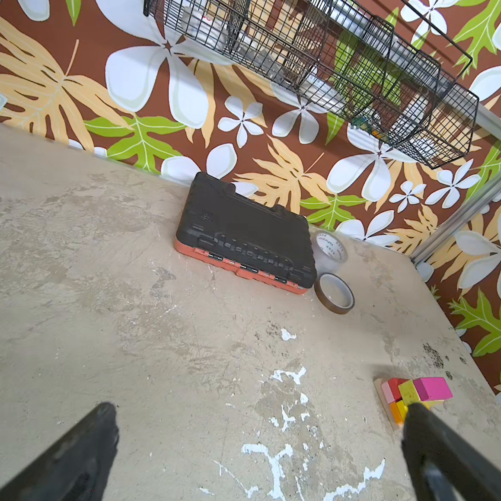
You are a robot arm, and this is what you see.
Going left to right through the image, is the brown tape roll the first of the magenta block at (433, 390) and the brown tape roll you would count?
=> yes
To set a sponge in the opposite half of the image from the brown tape roll, should the robot put it in the right or left half?
=> left
